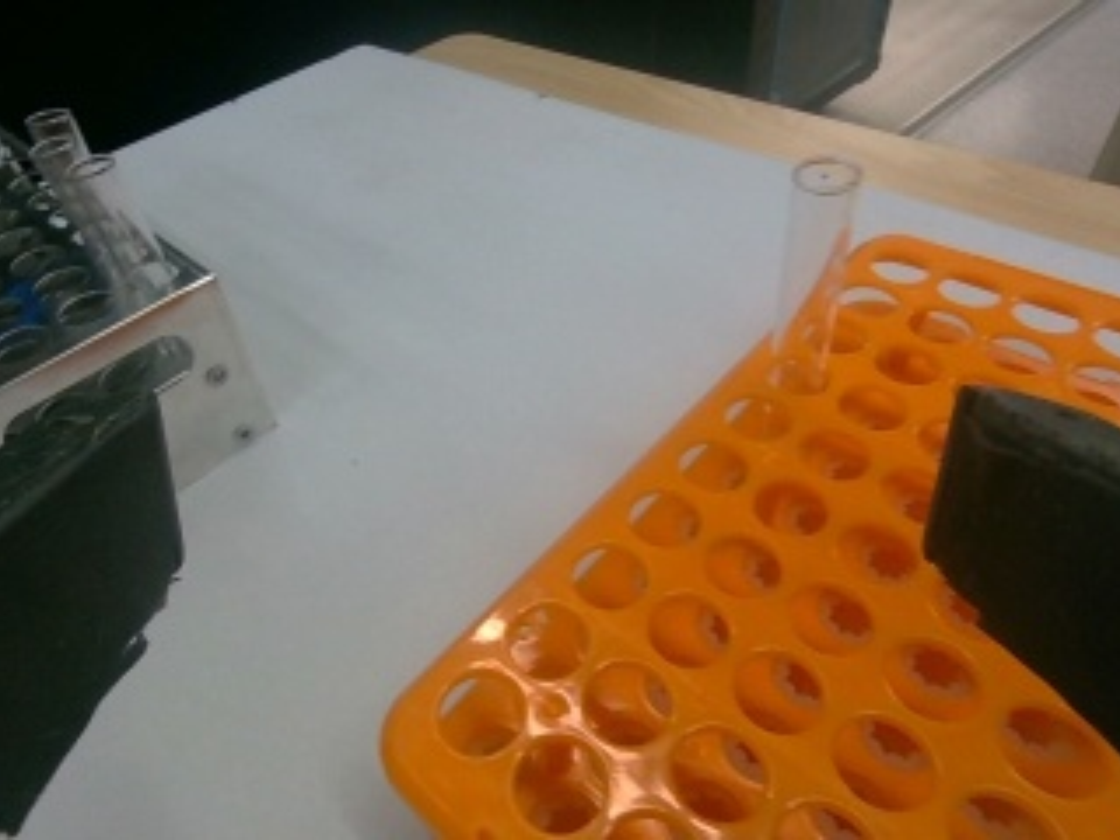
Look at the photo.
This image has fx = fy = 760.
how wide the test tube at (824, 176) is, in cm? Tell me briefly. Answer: It's about 1.5 cm across.
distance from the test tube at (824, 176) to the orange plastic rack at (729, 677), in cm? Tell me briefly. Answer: Roughly 11.6 cm in a straight line.
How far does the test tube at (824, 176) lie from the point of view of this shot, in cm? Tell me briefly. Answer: It's 17.7 cm away.
